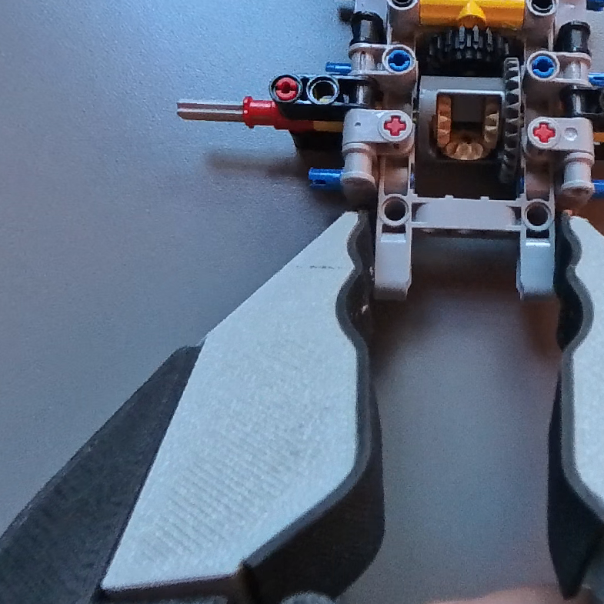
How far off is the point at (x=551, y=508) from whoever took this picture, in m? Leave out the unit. 0.079
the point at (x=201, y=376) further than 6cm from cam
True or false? True
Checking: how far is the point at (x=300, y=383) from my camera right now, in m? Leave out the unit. 0.090
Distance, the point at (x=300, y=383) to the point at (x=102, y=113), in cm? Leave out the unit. 11.2
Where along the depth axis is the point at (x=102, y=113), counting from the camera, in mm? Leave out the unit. 173
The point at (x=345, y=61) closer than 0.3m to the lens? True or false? True
